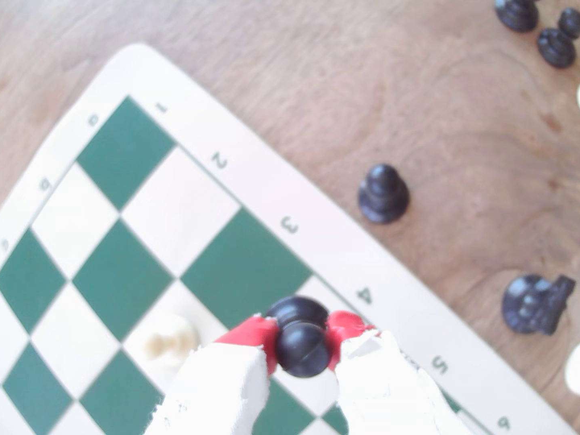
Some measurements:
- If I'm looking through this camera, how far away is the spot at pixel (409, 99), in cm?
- 17.6 centimeters.
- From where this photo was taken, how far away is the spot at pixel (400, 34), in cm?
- 18.0 centimeters.
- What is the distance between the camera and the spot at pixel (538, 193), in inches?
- 6.4 inches.
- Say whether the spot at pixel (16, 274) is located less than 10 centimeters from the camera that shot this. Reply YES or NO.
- NO.
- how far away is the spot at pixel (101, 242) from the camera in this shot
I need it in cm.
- 19.0 centimeters.
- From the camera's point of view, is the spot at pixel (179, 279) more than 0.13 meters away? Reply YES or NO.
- YES.
